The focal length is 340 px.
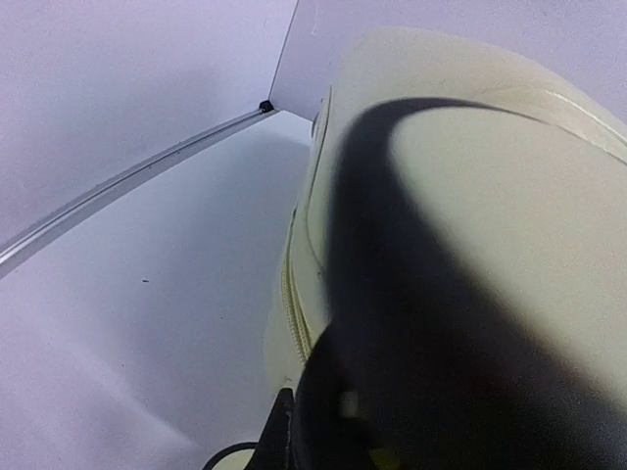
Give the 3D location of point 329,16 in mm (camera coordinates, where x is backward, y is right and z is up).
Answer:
(-530, 45, 393)

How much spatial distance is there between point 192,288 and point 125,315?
0.060 metres

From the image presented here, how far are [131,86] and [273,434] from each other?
38.4 cm

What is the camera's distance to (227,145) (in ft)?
1.482

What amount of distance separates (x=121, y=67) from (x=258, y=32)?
0.942 feet

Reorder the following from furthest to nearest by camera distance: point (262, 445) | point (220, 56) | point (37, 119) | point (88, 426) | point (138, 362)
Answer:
point (220, 56) → point (37, 119) → point (138, 362) → point (88, 426) → point (262, 445)

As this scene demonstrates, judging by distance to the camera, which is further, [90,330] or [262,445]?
[90,330]

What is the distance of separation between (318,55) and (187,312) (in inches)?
20.95

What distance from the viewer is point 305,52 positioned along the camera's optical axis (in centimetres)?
58.4

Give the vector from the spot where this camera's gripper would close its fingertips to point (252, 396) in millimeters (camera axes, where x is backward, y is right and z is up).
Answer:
(-114, -35, -60)

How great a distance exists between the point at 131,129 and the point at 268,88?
0.356 metres

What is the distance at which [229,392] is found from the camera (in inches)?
8.04

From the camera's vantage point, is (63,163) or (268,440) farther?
(63,163)

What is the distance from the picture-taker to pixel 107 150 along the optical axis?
13.24 inches

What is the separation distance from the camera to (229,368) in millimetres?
218

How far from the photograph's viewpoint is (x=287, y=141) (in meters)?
0.514

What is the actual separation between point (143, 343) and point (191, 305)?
0.163ft

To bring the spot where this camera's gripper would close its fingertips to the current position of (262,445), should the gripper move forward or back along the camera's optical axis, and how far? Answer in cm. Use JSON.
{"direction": "back", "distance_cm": 3.0}

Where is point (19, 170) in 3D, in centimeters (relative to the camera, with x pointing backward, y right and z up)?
(-23.0, -26.8, 5.5)

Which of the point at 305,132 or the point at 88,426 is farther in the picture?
the point at 305,132

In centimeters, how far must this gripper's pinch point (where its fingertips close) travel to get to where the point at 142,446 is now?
14.0

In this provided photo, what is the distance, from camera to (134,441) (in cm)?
15.7

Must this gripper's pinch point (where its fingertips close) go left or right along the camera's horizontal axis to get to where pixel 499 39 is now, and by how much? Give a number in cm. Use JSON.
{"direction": "right", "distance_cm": 32.9}

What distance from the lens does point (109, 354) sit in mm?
193

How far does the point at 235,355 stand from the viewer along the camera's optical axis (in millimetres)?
226

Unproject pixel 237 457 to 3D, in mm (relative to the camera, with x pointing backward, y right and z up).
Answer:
(-171, -42, -141)

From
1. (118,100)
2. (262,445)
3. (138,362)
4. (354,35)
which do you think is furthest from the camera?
(354,35)
